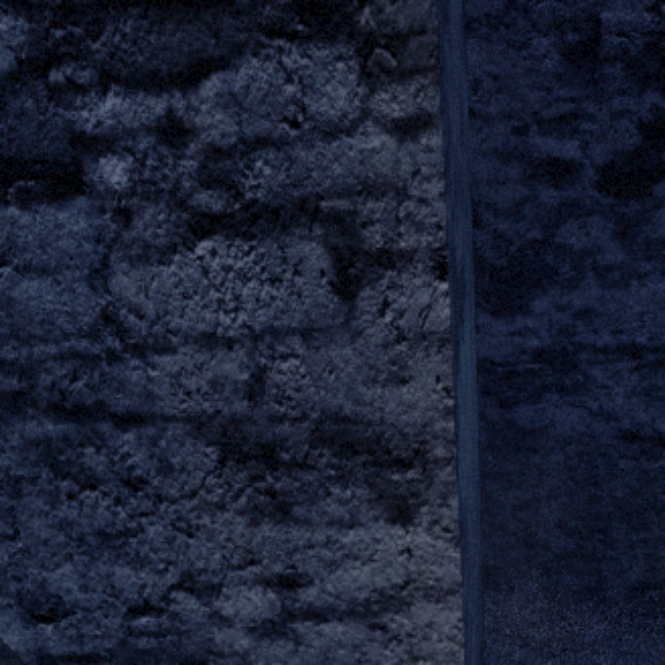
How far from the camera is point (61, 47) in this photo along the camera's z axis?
4.51 feet

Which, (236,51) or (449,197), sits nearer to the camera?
(236,51)

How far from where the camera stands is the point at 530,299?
143 inches

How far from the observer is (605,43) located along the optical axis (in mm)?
3313

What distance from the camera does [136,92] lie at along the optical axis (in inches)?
53.5

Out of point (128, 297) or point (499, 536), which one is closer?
point (128, 297)

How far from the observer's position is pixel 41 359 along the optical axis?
1.53m

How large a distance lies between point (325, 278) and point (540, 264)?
2.52 m

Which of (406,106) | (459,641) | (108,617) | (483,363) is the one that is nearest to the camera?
(406,106)

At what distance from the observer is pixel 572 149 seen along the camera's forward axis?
3.43 meters

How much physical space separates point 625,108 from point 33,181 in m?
2.94

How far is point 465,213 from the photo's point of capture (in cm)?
244

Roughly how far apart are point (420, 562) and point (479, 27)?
292 centimetres

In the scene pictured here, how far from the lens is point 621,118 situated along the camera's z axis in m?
3.35

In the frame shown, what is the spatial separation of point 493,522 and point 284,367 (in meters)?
2.98

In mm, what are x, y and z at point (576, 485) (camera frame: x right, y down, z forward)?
(1477, 934, 3752)

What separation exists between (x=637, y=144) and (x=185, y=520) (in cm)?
298

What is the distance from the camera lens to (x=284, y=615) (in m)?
1.53

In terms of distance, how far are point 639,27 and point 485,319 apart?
1.58m

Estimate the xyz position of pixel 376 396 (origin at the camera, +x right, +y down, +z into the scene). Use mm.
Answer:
(95, 143, 1368)

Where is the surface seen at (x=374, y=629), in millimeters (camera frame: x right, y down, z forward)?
(101, 720, 1483)

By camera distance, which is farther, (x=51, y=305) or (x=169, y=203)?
(x=51, y=305)

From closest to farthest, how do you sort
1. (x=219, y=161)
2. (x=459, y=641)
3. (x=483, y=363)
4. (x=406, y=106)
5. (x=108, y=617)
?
(x=406, y=106)
(x=219, y=161)
(x=459, y=641)
(x=108, y=617)
(x=483, y=363)
